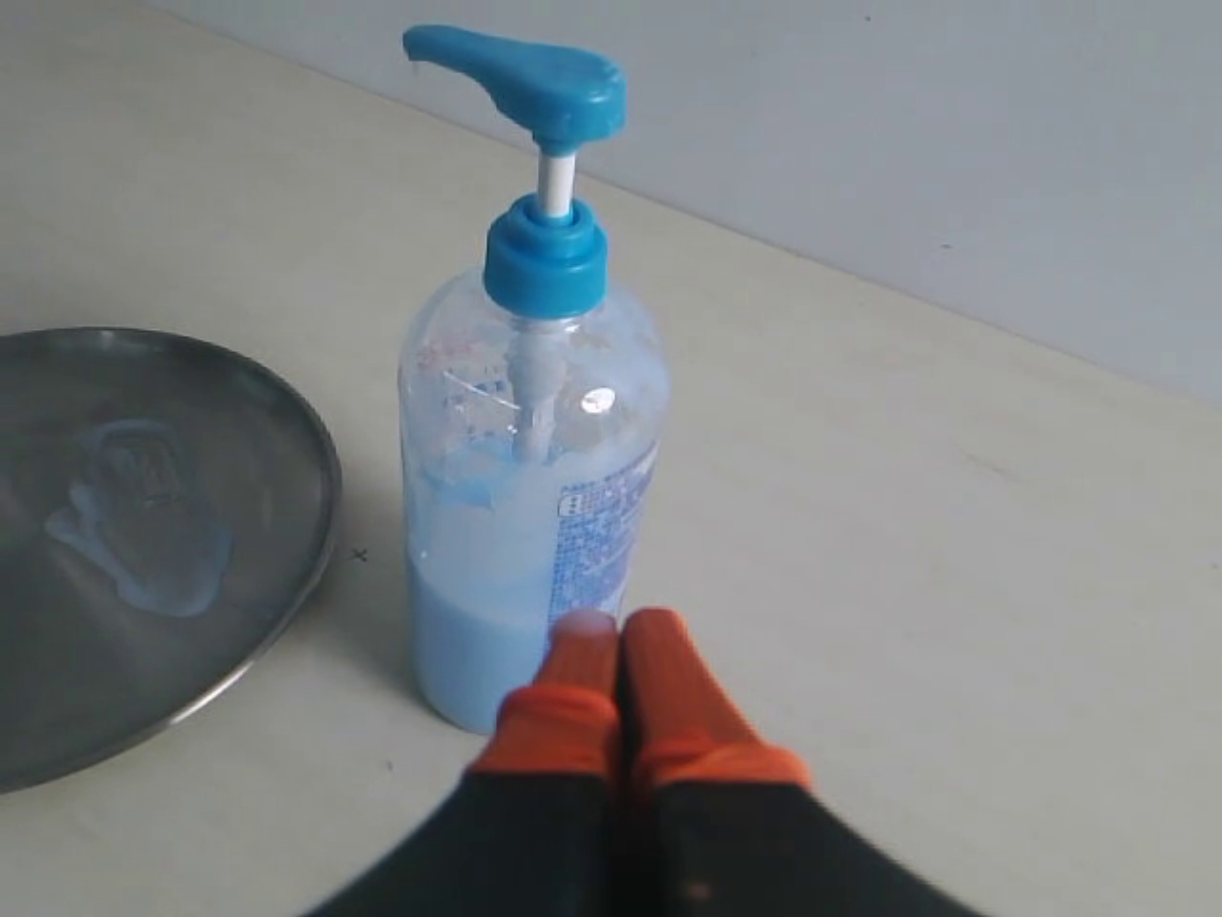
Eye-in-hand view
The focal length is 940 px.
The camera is 356 millimetres above the table.
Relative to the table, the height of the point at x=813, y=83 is 118 millimetres.
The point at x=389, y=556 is 0 millimetres above the table.
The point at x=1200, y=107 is 168 millimetres above the table.
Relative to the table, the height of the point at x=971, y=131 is 119 millimetres.
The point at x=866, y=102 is 117 millimetres above the table.
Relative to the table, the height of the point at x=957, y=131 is 117 millimetres.
